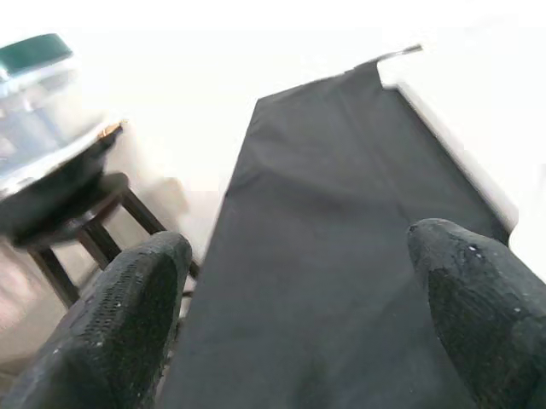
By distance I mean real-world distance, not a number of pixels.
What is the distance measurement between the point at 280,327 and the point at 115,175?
64.2cm

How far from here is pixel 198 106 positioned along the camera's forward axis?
2.689 ft

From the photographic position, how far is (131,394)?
0.212 ft

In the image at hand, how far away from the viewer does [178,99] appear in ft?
2.680

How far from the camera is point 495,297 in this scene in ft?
0.210

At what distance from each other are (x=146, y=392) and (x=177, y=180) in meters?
0.855

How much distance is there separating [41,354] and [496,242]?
3.59 inches

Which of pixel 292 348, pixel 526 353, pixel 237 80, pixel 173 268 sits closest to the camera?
pixel 526 353

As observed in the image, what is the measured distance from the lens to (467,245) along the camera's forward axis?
0.075m

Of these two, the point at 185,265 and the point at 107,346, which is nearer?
the point at 107,346

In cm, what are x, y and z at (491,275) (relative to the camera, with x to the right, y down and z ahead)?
(4.1, 1.3, 6.6)

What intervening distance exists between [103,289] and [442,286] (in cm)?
7.3

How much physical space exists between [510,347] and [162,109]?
86.4 cm

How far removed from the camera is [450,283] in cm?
7.5

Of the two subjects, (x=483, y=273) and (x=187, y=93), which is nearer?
(x=483, y=273)

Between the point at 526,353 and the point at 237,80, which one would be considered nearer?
the point at 526,353

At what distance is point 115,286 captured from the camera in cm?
6.8

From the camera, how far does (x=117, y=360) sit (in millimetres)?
62

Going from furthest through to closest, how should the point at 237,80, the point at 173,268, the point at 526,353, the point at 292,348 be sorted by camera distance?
1. the point at 237,80
2. the point at 292,348
3. the point at 173,268
4. the point at 526,353

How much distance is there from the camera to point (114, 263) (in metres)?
0.076

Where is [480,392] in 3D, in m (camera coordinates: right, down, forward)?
(0.042, 0.038, 0.071)

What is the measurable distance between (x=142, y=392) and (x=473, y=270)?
7.0 centimetres

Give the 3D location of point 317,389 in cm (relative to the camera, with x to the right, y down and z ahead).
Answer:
(2.4, 10.7, 20.3)
